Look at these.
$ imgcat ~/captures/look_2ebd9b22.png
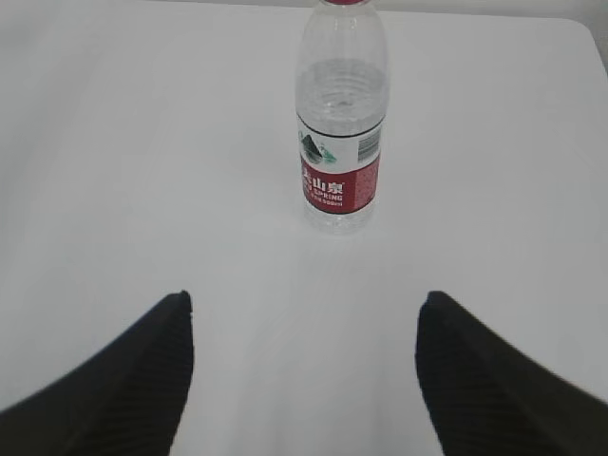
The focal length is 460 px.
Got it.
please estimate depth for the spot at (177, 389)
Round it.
The spot at (177, 389) lies at roughly 0.10 m from the camera.
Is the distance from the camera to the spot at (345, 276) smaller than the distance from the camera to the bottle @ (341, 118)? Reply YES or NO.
NO
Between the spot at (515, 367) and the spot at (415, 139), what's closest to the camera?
Depth-wise, of the spot at (515, 367) and the spot at (415, 139), the nearer is the spot at (515, 367).
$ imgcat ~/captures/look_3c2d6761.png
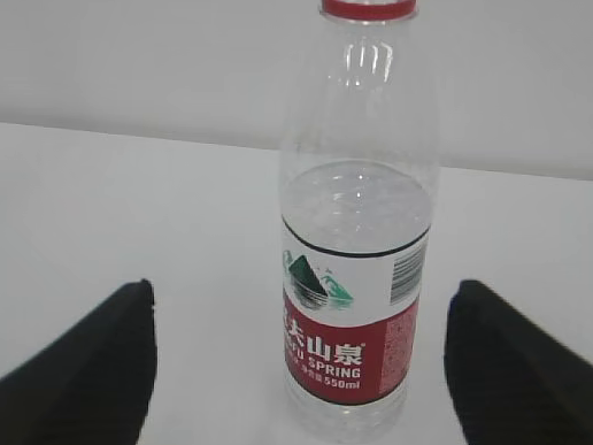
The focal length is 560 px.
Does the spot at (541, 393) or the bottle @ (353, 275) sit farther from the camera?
Between the spot at (541, 393) and the bottle @ (353, 275), the greater distance from the camera belongs to the bottle @ (353, 275).
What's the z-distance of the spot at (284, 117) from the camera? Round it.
Along the camera's viewing axis, the spot at (284, 117) is 0.51 m out.
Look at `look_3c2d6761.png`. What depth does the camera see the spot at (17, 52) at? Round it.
The estimated depth of the spot at (17, 52) from the camera is 0.52 m.
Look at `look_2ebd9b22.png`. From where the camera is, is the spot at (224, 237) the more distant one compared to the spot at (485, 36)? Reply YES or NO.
NO
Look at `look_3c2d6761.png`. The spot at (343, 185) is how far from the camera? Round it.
The distance between the lens and the spot at (343, 185) is 0.20 m.
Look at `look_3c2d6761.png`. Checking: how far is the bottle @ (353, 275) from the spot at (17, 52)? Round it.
The 3D distance between the bottle @ (353, 275) and the spot at (17, 52) comes to 0.45 m.
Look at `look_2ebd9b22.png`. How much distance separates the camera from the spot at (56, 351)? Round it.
The distance between the lens and the spot at (56, 351) is 0.35 m.
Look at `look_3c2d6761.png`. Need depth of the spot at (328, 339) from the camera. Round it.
The spot at (328, 339) sits 0.24 m from the camera.
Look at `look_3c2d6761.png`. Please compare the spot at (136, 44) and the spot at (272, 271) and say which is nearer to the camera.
Measured from the camera, the closer of the spot at (136, 44) and the spot at (272, 271) is the spot at (272, 271).
